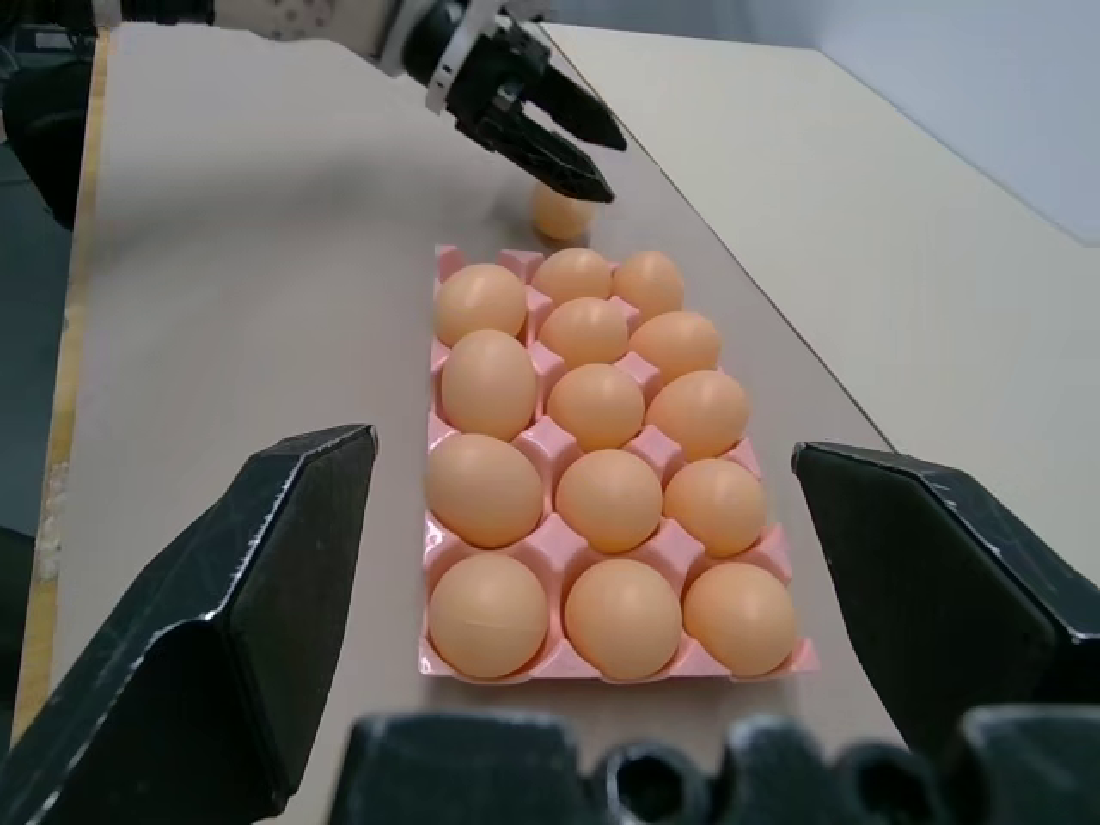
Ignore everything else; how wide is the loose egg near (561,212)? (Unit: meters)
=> Around 0.037 meters.
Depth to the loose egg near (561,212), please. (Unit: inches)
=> Around 16.1 inches.
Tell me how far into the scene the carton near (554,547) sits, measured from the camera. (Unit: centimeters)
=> Around 23.8 centimeters.
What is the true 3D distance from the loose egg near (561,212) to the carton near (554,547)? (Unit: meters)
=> Around 0.239 meters.
